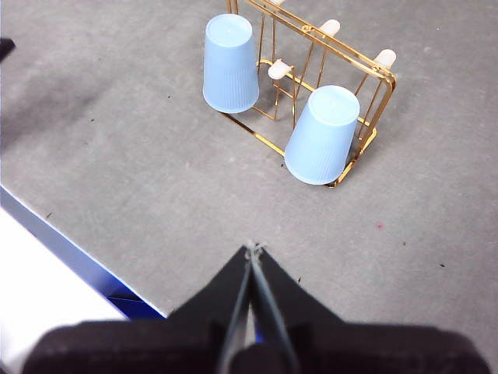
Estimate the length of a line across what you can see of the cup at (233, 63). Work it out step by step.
Real span ≈ 6.4 cm
Edges: (204, 63), (255, 63)
Span in pixels = 255 - 204 = 51 px
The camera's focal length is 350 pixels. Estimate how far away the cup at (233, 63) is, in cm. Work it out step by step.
Depth = focal length · real span / span in pixels = 350 · 6.4 / 51 = 43.9 cm
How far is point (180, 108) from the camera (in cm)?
54.9
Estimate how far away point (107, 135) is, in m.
0.53
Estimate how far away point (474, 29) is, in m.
0.62
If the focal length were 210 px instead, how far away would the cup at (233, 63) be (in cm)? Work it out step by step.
Depth = focal length · real span / span in pixels = 210 · 6.4 / 51 = 26.4 cm
